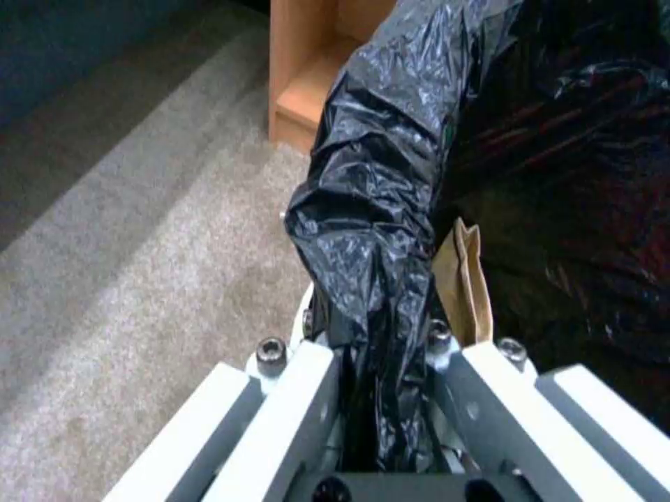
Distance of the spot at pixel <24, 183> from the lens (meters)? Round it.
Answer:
about 0.53 meters
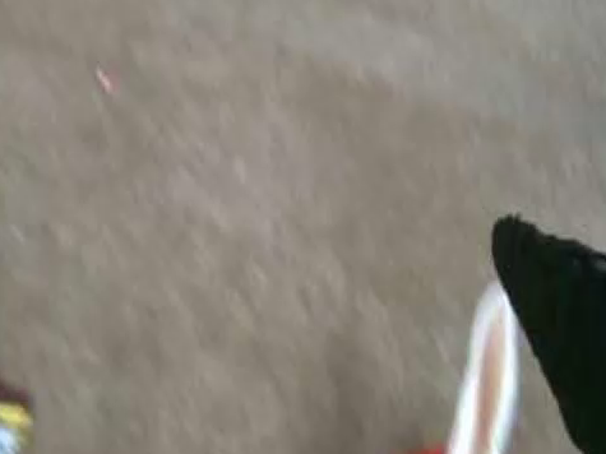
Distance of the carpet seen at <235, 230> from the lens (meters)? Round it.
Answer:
about 0.33 meters
